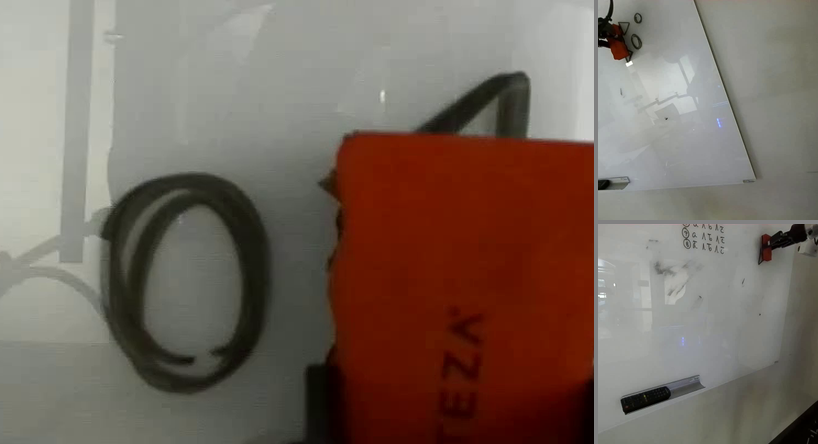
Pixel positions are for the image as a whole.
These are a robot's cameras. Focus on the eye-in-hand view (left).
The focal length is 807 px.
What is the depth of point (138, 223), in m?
0.19
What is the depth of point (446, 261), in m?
0.15
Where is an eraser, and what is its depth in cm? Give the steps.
Pixel: (491, 290)
Opposite edges: (333, 354), (592, 368)
Size in pixels = sqrt((592 - 333)^2 + (368 - 354)^2) = 259 px
Real size: about 5.0 cm
Depth = focal length * real size / size in pixels = 807 * 5.0 / 259 = 15.6 cm
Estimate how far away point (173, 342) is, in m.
0.20
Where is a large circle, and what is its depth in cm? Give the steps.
Pixel: (256, 268)
Opposite edges: (186, 172), (186, 393)
Size in pixels = 393 - 172 = 221 px
Real size: about 5.3 cm
Depth = focal length * real size / size in pixels = 807 * 5.3 / 221 = 19.4 cm
